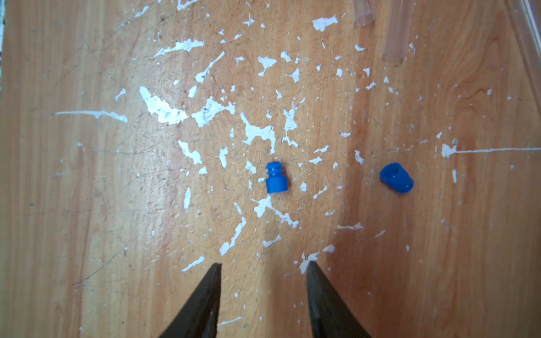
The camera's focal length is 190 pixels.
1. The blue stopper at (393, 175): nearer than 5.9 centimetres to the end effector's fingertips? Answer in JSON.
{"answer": false}
